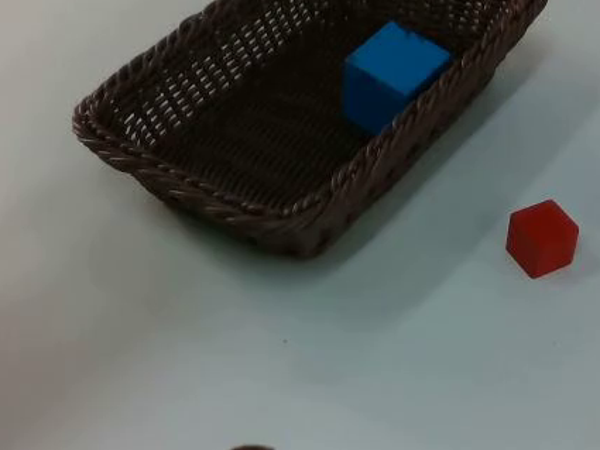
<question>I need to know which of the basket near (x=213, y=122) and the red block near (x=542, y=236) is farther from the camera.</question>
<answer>The basket</answer>
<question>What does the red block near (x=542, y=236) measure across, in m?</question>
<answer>0.042 m</answer>
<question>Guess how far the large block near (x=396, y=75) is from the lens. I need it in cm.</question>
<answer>53.4 cm</answer>
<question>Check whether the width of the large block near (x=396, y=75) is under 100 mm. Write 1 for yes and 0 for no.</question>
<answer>1</answer>
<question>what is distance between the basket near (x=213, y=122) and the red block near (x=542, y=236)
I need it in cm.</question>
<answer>24.2 cm</answer>
